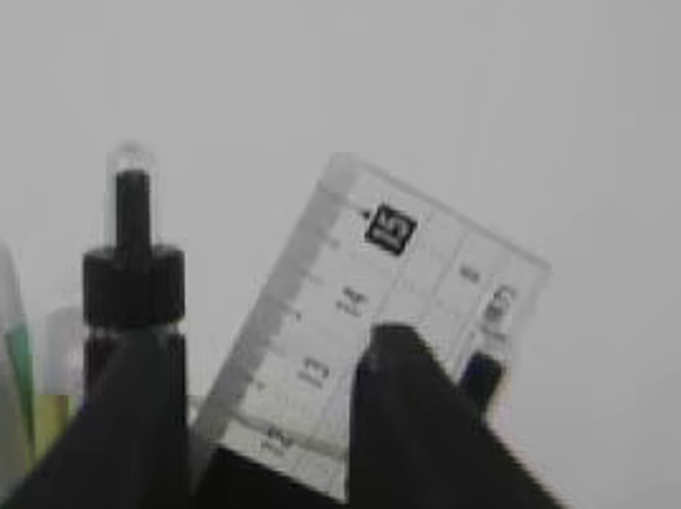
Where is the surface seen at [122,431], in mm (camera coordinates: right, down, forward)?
(-17, 13, 97)

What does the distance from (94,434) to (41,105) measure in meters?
0.284

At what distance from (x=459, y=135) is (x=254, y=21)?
0.270 feet

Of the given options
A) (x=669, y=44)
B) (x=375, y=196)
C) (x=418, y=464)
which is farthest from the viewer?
(x=669, y=44)

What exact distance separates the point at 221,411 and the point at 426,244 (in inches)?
1.34

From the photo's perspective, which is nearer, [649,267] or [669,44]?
[649,267]

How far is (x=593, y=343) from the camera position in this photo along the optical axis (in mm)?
317

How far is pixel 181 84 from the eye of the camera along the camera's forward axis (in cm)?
37.6

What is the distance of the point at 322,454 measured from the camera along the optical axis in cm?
15.6

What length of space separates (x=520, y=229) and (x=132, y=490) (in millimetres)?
262

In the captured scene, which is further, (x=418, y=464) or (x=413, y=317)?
(x=413, y=317)

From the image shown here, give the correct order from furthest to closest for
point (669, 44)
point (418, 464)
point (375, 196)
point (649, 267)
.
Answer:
point (669, 44) → point (649, 267) → point (375, 196) → point (418, 464)

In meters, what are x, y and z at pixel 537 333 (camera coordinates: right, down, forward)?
(0.049, 0.019, 0.318)

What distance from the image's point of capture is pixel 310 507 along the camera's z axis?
158 mm

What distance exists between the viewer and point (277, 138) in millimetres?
362

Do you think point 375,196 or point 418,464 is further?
point 375,196

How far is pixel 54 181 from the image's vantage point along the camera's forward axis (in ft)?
1.126

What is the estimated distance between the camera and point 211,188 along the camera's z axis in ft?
1.135

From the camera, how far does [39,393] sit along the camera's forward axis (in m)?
0.161

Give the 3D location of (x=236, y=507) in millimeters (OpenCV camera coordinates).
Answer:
(-13, 31, 158)

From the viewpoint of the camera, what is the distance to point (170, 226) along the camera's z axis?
13.18 inches

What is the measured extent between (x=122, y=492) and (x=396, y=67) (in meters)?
0.310
